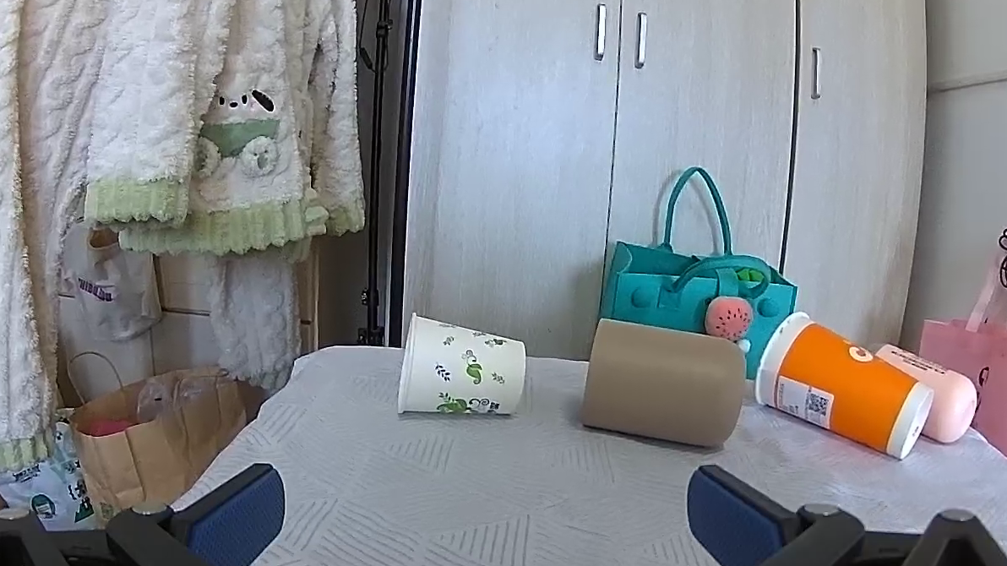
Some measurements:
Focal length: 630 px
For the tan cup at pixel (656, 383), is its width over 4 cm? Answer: yes
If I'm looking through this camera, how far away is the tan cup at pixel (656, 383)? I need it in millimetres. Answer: 394 mm
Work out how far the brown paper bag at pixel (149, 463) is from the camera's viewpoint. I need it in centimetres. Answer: 87 cm
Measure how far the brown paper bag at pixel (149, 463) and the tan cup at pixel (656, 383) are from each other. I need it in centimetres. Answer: 81 cm
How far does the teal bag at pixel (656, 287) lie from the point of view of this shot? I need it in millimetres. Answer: 878 mm
